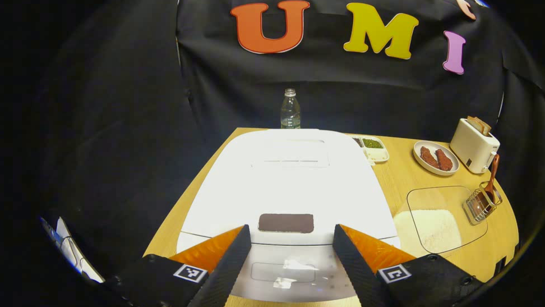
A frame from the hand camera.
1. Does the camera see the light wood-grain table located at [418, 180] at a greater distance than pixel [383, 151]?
no
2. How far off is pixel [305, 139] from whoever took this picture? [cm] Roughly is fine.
roughly 31 cm
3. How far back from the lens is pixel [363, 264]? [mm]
roughly 79 mm
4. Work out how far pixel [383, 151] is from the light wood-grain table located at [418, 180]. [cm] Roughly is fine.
roughly 15 cm
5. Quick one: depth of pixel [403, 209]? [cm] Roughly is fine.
roughly 30 cm
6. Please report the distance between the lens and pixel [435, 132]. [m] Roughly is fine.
roughly 0.64 m
